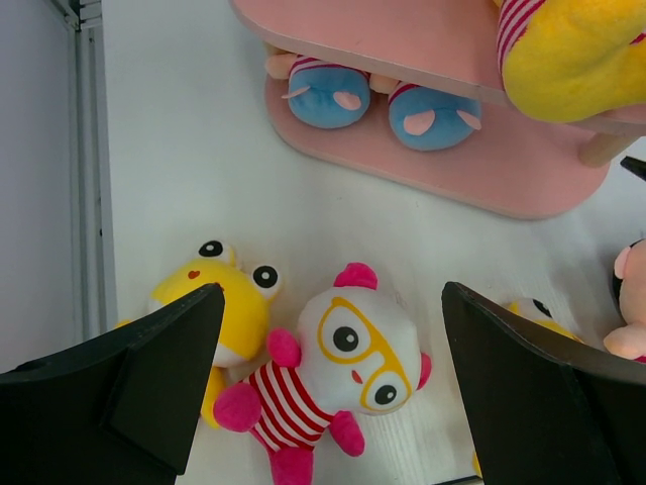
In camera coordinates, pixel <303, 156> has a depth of 47.2 cm.
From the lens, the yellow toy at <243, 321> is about 35.0 cm away.
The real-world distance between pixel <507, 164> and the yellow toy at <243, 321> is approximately 32.0 cm.
